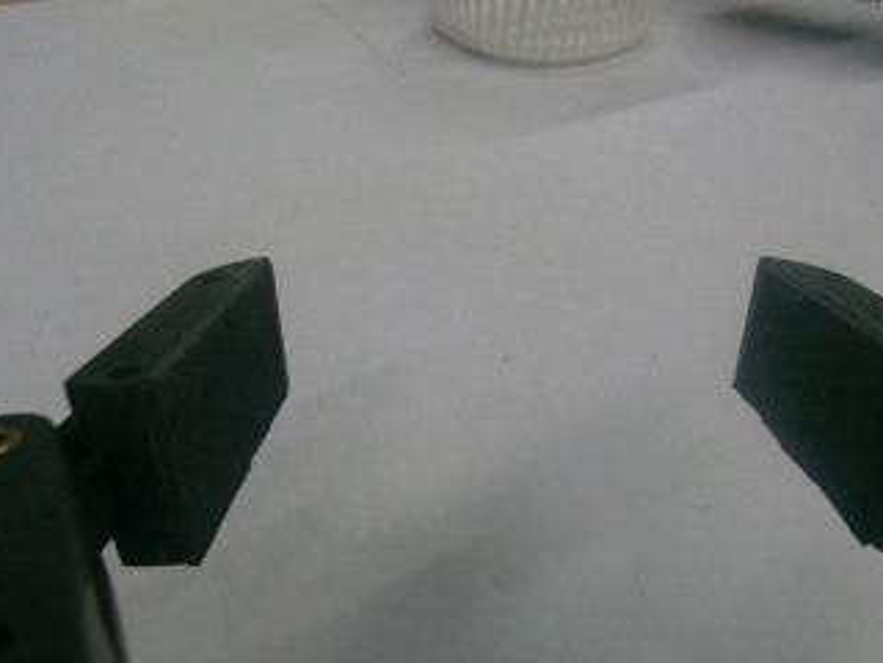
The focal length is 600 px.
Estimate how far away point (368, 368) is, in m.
0.163
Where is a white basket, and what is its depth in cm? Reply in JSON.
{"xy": [528, 31], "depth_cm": 28.4}
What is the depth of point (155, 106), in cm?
24.7
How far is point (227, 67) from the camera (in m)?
0.276
